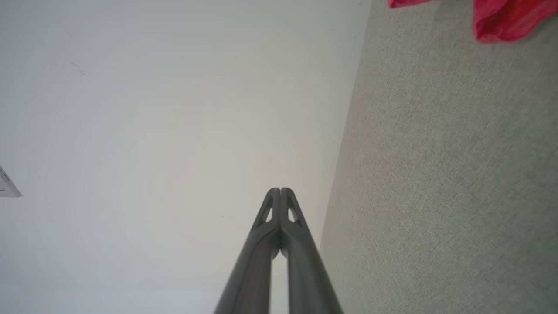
<question>Give me the depth of the point at (304, 144). Measure in cm.</question>
<answer>~63.6 centimetres</answer>
<question>Give me the depth of the point at (83, 124). Measure in cm.</question>
<answer>~54.9 centimetres</answer>
<question>Give me the depth of the point at (119, 201). Measure in cm.</question>
<answer>~67.8 centimetres</answer>
<question>Give me the depth of the point at (485, 158). Measure in cm.</question>
<answer>~12.7 centimetres</answer>
<question>Give me the depth of the point at (474, 215). Measure in cm.</question>
<answer>~13.4 centimetres</answer>
<question>Give me the depth of the point at (134, 254). Measure in cm.</question>
<answer>~79.6 centimetres</answer>
